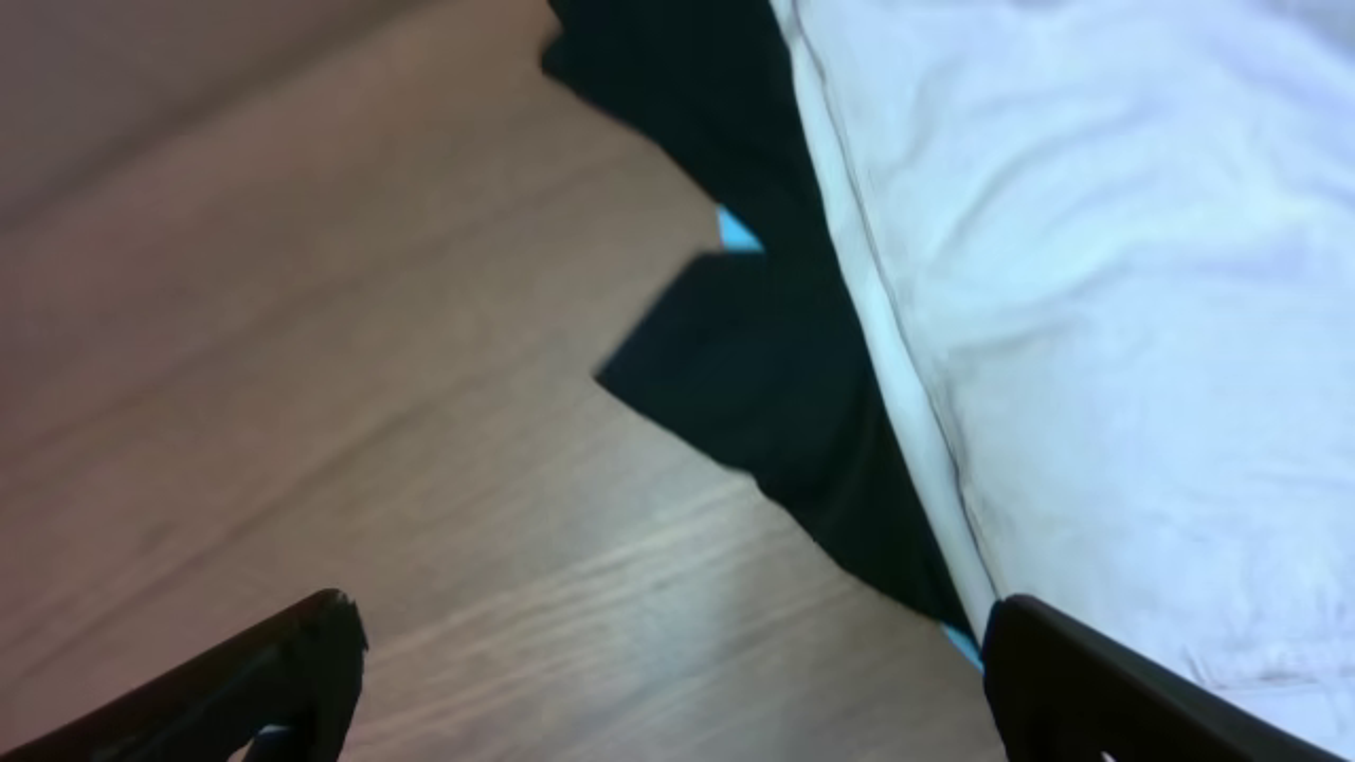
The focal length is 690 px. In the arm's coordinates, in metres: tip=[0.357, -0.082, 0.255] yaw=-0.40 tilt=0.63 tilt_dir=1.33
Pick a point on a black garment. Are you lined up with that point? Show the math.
Black garment: pixel (742, 367)
Spot straight below the gripper: (731, 542)
Gap right in the image ≈ 0.006 m
Gap up in the image ≈ 0.091 m
Image right, in the arm's axes = (cos(yaw), sin(yaw)) = (cos(-0.40), sin(-0.40)) = (0.921, -0.389)
Image up, in the arm's axes = (-sin(yaw), cos(yaw)) = (0.389, 0.921)
Move = gap right * image right + gap up * image up = 0.006 * (0.921, -0.389) + 0.091 * (0.389, 0.921) = (0.041, 0.081) m
Target = tip + move = (0.357, -0.082) + (0.041, 0.081) = (0.398, -0.001) m
Distance to move = sqrt(0.041^2 + 0.081^2) = 0.091 m
Lined up (within 0.02 m)? 0.091 >= 0.02, so no
